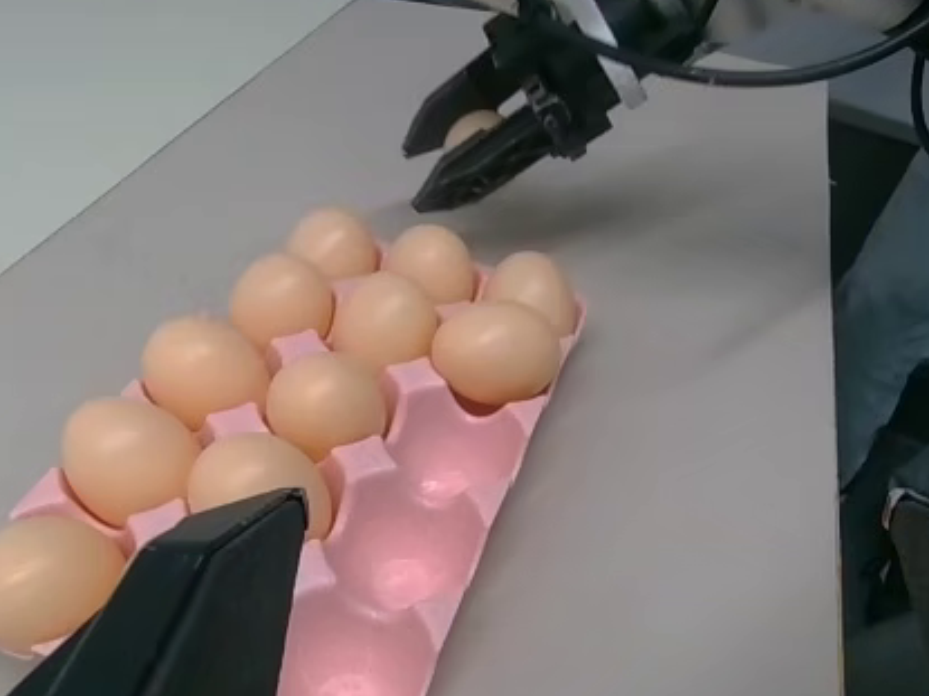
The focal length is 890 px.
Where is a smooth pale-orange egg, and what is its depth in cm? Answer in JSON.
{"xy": [498, 354], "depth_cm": 30.6}
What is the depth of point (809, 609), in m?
0.29
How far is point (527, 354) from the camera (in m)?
0.31
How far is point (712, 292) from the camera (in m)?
0.42
